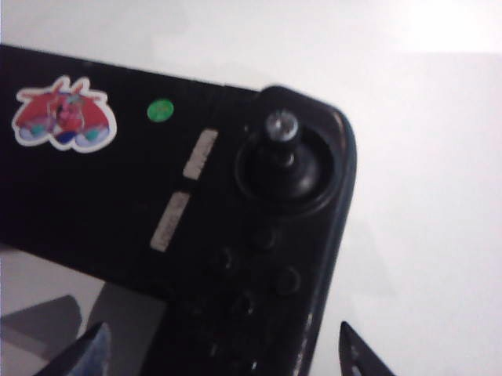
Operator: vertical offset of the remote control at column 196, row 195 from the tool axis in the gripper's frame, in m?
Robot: Move 0.023 m up.
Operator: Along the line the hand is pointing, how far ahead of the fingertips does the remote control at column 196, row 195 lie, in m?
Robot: Around 0.029 m forward.
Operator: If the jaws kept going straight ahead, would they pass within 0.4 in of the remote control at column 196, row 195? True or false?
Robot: False
